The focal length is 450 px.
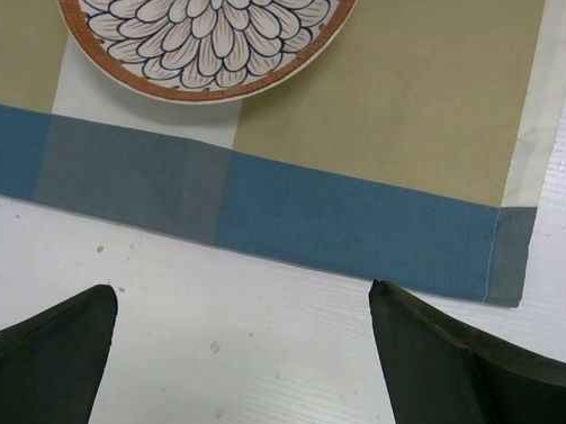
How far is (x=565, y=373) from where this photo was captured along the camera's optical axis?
7.4 cm

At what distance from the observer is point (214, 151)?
304 mm

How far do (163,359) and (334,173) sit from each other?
0.173 metres

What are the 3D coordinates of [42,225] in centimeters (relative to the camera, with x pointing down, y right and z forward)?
(1.0, -17.6, 31.4)

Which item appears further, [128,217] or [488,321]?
[128,217]

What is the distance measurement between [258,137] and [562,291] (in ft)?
0.709

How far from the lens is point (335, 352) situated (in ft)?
0.956

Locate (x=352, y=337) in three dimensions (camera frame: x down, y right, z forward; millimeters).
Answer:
(83, 46, 291)

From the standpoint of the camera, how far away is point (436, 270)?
11.31 inches

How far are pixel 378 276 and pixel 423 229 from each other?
1.61 inches

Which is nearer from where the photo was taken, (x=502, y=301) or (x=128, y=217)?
(x=502, y=301)

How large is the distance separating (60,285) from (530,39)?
0.356 m

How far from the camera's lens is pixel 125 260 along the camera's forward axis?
30.8cm

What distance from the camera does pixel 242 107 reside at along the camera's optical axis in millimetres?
304

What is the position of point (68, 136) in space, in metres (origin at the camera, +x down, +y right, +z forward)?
(-0.054, -0.155, 0.313)

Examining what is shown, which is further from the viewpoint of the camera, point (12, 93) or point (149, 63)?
point (12, 93)

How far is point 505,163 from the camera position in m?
0.288

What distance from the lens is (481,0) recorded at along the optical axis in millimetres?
297

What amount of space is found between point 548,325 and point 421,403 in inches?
8.81

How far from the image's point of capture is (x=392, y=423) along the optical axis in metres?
0.285

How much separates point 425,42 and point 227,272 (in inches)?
7.84
